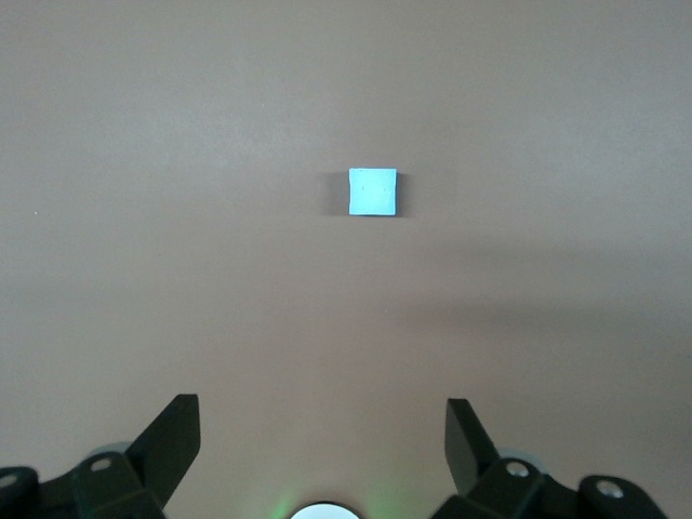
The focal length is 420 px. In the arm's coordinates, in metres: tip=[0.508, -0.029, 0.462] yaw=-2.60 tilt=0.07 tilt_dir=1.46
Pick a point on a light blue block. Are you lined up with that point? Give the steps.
Light blue block: at (373, 186)
Spot straight below the gripper: (355, 261)
Gap right in the picture: about 0.026 m
Gap up in the picture: about 0.107 m
Picture right, in the arm's axes = (cos(yaw), sin(yaw)) = (cos(-2.60), sin(-2.60)) = (-0.857, -0.516)
Picture up, in the arm's axes = (-sin(yaw), cos(yaw)) = (0.516, -0.857)
Move = gap right * picture right + gap up * picture up = 0.026 * (-0.857, -0.516) + 0.107 * (0.516, -0.857) = (0.033, -0.105) m
Goal = tip + move = (0.508, -0.029) + (0.033, -0.105) = (0.541, -0.134) m
Distance to move = sqrt(0.033^2 + (-0.105)^2) = 0.110 m
Lined up (within 0.02 m)? 0.110 >= 0.02, so no
